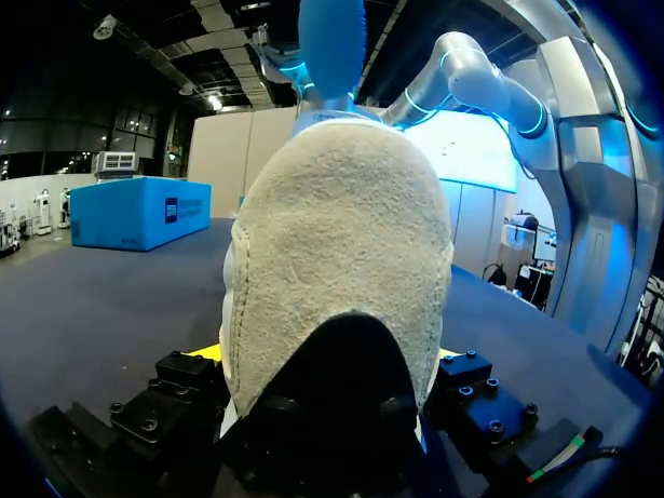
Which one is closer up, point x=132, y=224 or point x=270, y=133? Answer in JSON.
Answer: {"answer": "point x=132, y=224"}
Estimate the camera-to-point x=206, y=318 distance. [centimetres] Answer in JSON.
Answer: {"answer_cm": 17}
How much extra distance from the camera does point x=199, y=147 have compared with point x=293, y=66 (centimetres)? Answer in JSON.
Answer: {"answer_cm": 186}
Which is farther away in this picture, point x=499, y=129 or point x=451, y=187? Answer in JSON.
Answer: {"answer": "point x=451, y=187"}
